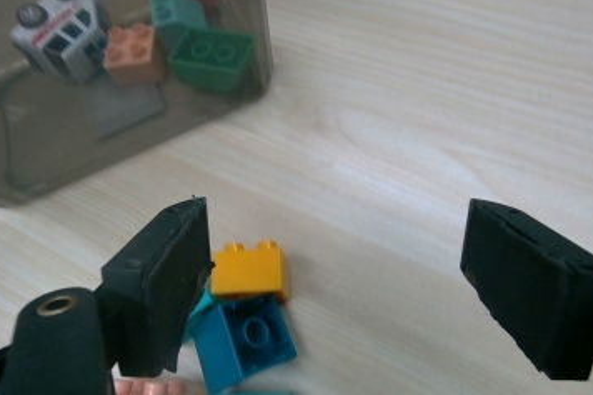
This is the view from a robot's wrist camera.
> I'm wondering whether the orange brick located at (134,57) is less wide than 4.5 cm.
Yes.
